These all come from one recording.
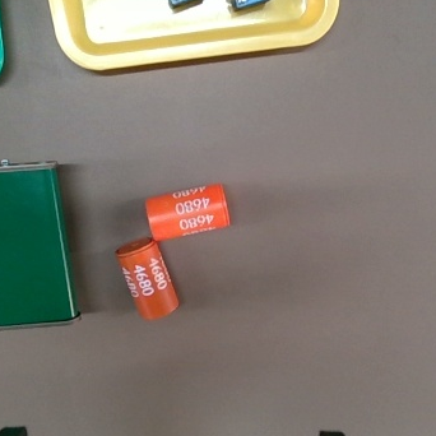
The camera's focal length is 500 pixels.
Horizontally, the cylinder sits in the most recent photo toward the left.
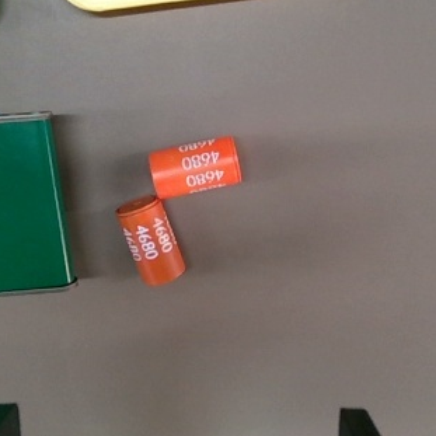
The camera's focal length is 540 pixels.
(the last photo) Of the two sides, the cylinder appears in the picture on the left.
